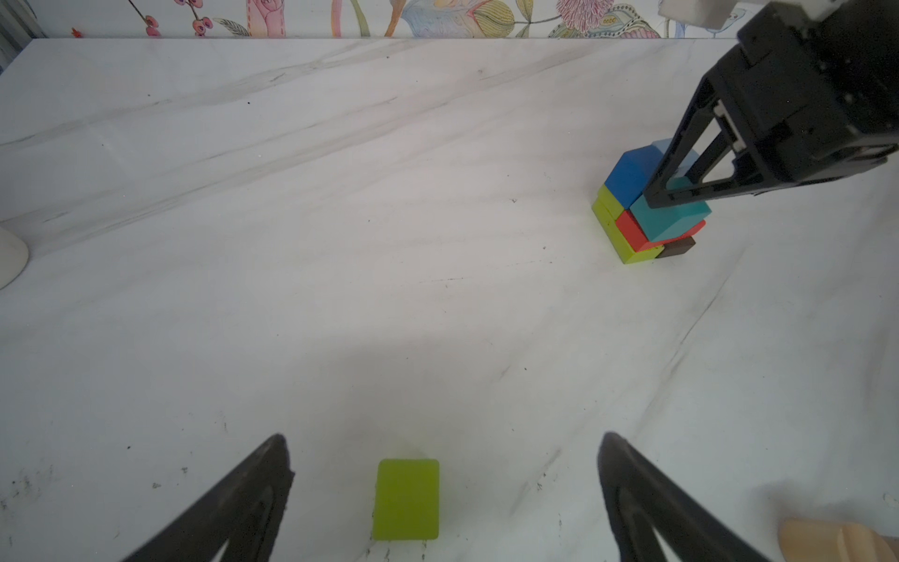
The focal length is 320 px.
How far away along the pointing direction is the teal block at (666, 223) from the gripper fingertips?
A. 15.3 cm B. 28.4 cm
A
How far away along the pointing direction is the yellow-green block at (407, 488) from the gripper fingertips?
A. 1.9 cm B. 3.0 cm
B
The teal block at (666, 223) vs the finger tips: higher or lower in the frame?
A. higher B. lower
A
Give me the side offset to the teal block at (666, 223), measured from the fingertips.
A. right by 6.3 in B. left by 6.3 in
A
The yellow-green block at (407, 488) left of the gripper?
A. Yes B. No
A
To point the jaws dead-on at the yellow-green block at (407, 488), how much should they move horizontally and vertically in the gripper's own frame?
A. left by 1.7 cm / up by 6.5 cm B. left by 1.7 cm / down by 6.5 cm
B
